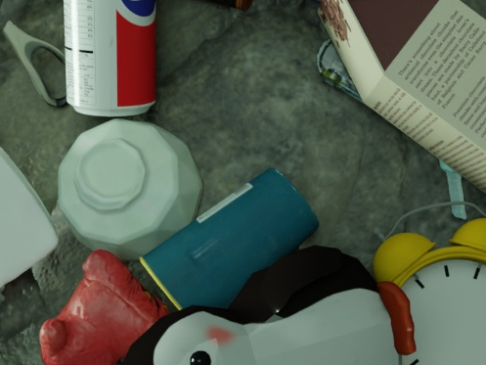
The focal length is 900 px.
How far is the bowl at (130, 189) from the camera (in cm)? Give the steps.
Endpoints: (57, 189), (202, 189)
Actual span ≈ 11.3 cm
Span in pixels = 202 - 57 = 145 px
Distance from the camera = focal length · actual span / span in pixels = 900 · 11.3 / 145 = 70.1 cm
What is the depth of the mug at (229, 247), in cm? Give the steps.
Endpoints: (164, 296), (304, 197)
Actual span ≈ 12.8 cm
Span in pixels = √((304 - 164)² + (296 - 197)²) = 171 px
Distance from the camera = focal length · actual span / span in pixels = 900 · 12.8 / 171 = 67.4 cm
